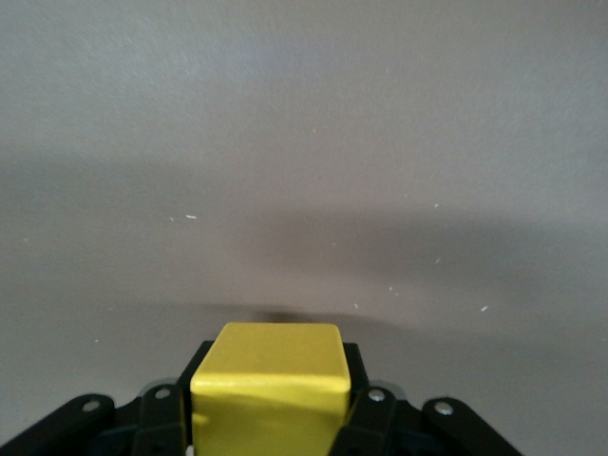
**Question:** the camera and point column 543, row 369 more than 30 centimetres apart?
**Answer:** No

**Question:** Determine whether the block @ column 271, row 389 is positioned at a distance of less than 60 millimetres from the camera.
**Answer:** No

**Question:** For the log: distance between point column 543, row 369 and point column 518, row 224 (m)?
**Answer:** About 0.080 metres apart.

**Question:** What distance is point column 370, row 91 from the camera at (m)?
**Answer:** Approximately 0.162 metres.

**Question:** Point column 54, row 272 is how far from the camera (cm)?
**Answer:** Maybe 18.3 centimetres.

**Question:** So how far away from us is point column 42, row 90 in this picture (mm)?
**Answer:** Looks like 165 millimetres.

